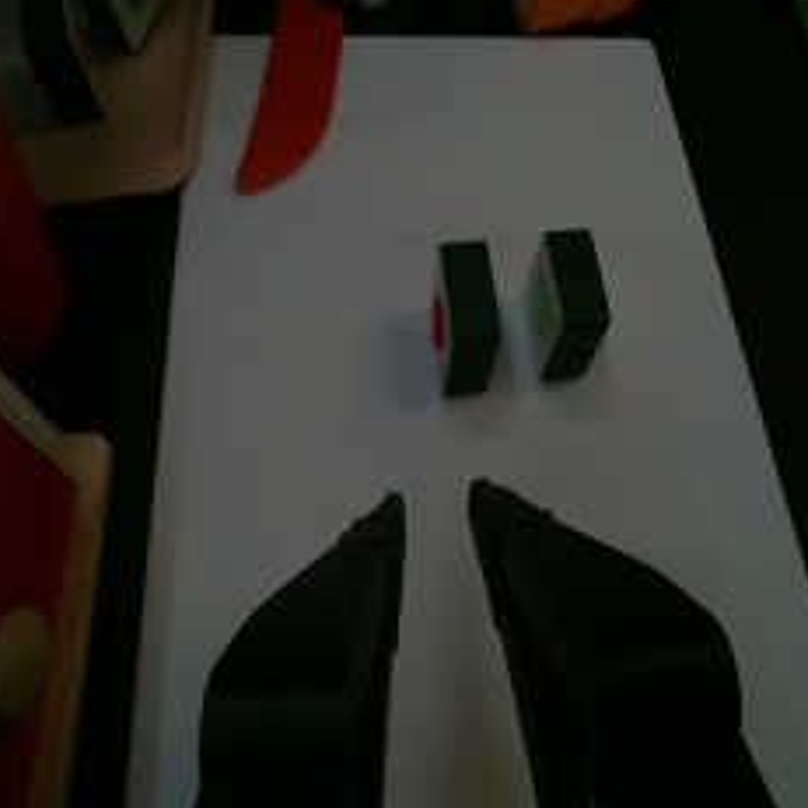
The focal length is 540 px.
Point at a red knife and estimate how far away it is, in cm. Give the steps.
Location: (292, 99)
Endpoints: (263, 80), (334, 97)
Size in pixels = √((334 - 263)² + (97 - 80)²) = 73 px
Real size ≈ 3.9 cm
Depth = focal length × real size / size in pixels = 540 × 3.9 / 73 = 28.8 cm
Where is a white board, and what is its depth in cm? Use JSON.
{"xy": [365, 393], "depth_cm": 23.5}
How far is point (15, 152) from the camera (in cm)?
20.8
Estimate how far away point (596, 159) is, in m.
0.28
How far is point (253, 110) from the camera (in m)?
0.28
